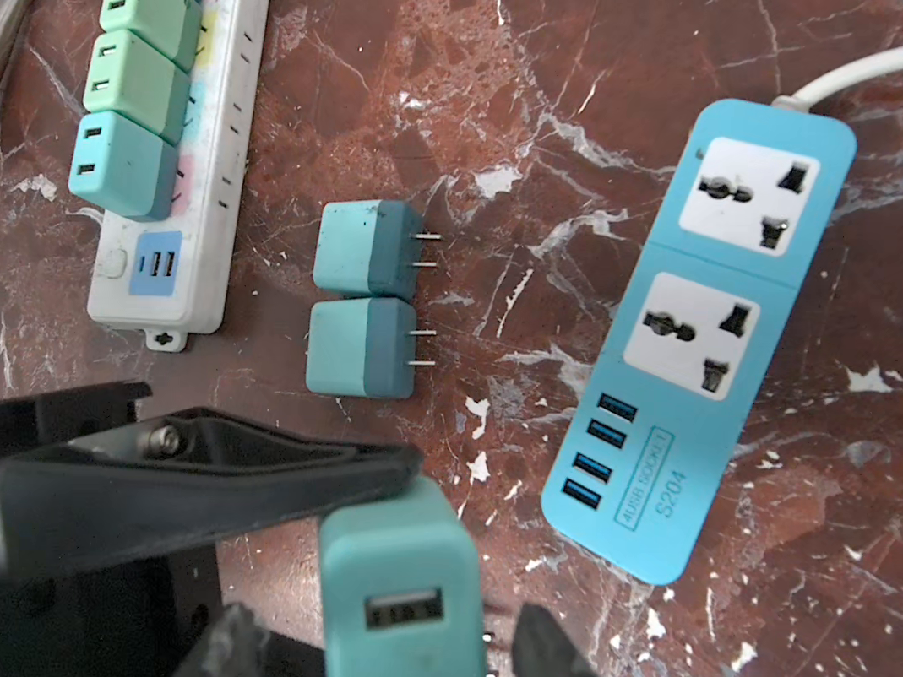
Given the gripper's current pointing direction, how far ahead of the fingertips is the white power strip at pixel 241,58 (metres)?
0.294
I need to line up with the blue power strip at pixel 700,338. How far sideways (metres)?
right by 0.111
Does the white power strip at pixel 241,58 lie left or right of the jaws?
left
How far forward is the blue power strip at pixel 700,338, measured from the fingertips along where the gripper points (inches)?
4.3
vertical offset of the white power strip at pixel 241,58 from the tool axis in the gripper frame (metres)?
up by 0.059
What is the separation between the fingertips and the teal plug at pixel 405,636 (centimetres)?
0.8
